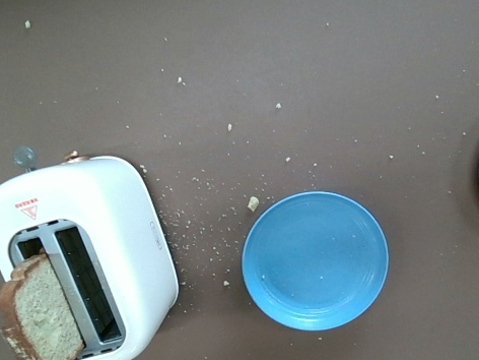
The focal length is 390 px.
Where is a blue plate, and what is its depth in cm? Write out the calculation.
Pixel: (315, 258)
Edge pixels: (243, 261), (388, 261)
Apparent size = 388 − 243 = 145 px
True size ≈ 19.7 cm
Distance = focal length × true size / apparent size = 390 × 19.7 / 145 = 53.0 cm
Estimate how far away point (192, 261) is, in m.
0.561
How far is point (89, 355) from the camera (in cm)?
42.3
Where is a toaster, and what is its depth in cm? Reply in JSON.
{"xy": [82, 210], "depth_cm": 38.2}
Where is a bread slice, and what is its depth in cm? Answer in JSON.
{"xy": [40, 330], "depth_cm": 36.0}
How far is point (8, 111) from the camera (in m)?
0.514
